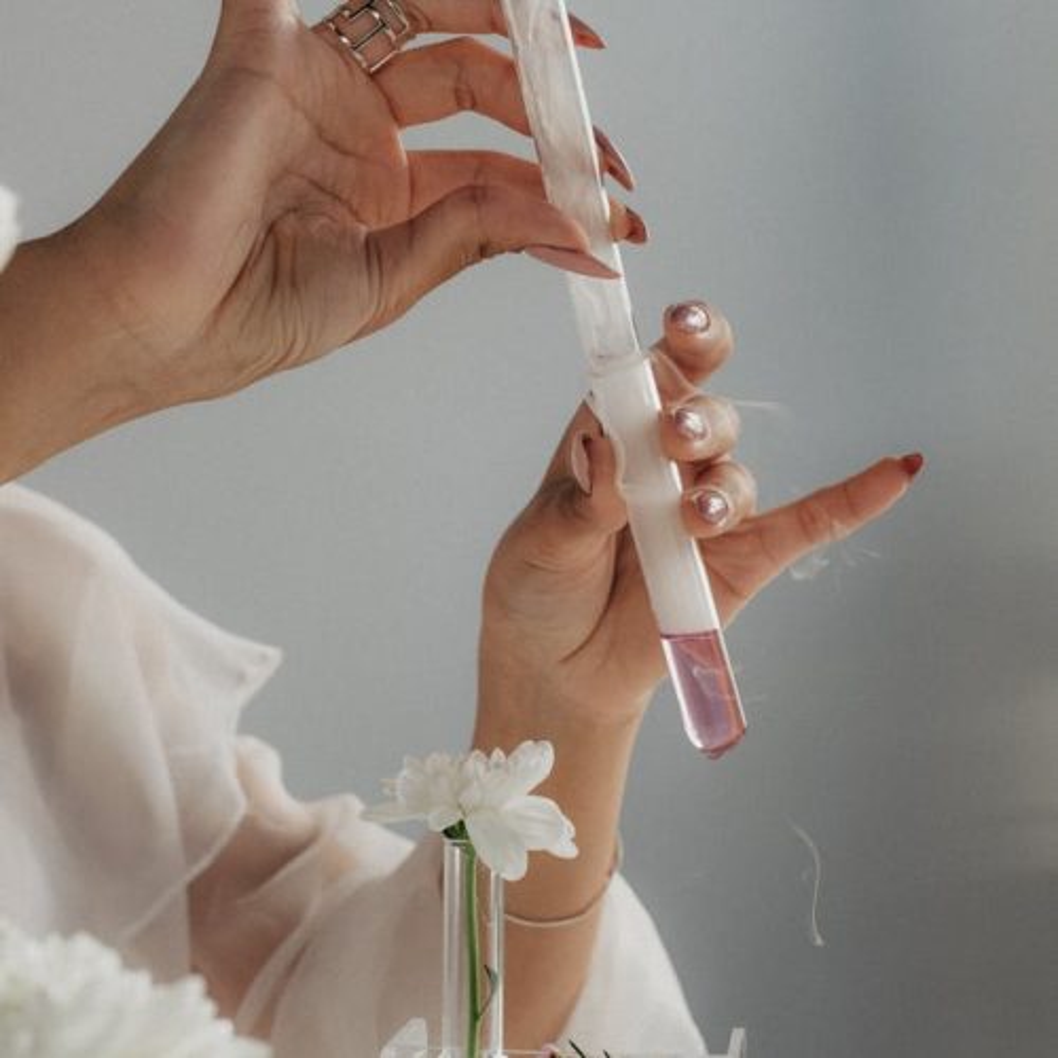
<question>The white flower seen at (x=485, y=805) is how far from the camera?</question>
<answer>I'd say 81.0 cm.</answer>
